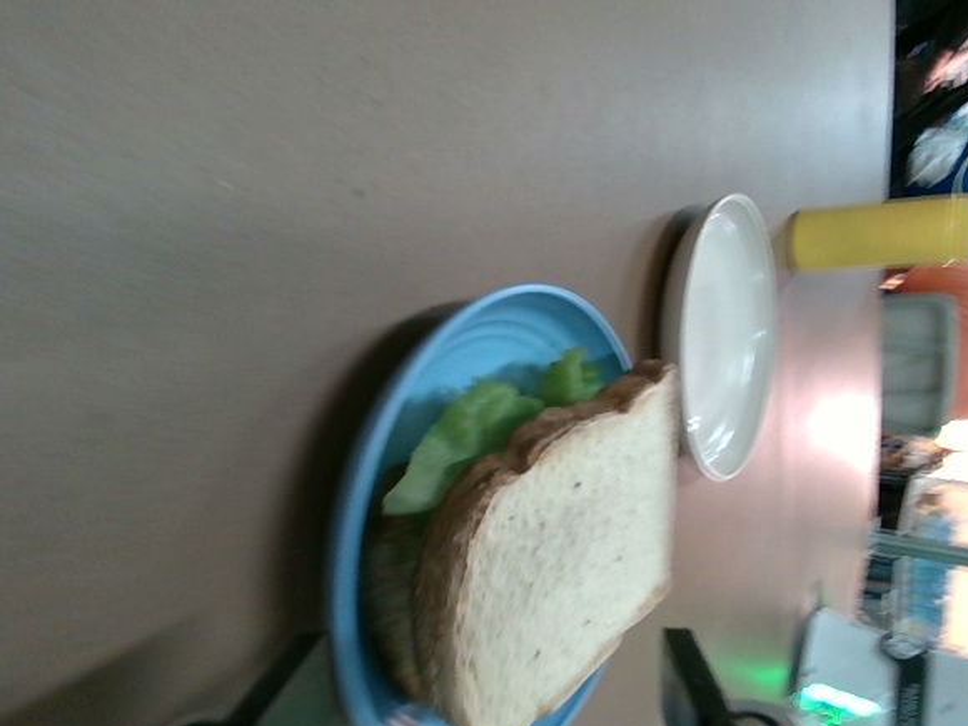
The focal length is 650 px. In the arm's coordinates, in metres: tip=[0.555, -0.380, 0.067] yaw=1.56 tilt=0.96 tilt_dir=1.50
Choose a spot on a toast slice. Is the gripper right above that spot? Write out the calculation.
Toast slice: at (546, 549)
Spot straight below the gripper: (311, 585)
Error right in the image ≈ 0.053 m
Error up in the image ≈ 0.007 m
Image right, in the arm's axes = (cos(yaw), sin(yaw)) = (cos(1.56), sin(1.56)) = (0.011, 1.000)
Image up, in the arm's axes = (-sin(yaw), cos(yaw)) = (-1.000, 0.011)
Move = error right · image right + error up · image up = 0.053 · (0.011, 1.000) + 0.007 · (-1.000, 0.011) = (-0.006, 0.053) m
Goal = tip + move = (0.555, -0.380) + (-0.006, 0.053) = (0.549, -0.327) m
Length of the move = √((-0.006)² + 0.053²) = 0.053 m
Lined up (within 0.02 m)? 0.053 ≥ 0.02, so no
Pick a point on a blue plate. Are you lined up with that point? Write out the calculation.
Blue plate: at (518, 329)
Spot straight below the gripper: (311, 585)
Error right in the image ≈ 0.103 m
Error up in the image ≈ 0.079 m
Image right, in the arm's axes = (cos(yaw), sin(yaw)) = (cos(1.56), sin(1.56)) = (0.011, 1.000)
Image up, in the arm's axes = (-sin(yaw), cos(yaw)) = (-1.000, 0.011)
Move = error right · image right + error up · image up = 0.103 · (0.011, 1.000) + 0.079 · (-1.000, 0.011) = (-0.078, 0.104) m
Goal = tip + move = (0.555, -0.380) + (-0.078, 0.104) = (0.477, -0.276) m
Length of the move = √((-0.078)² + 0.104²) = 0.130 m
Lined up (within 0.02 m)? 0.130 ≥ 0.02, so no
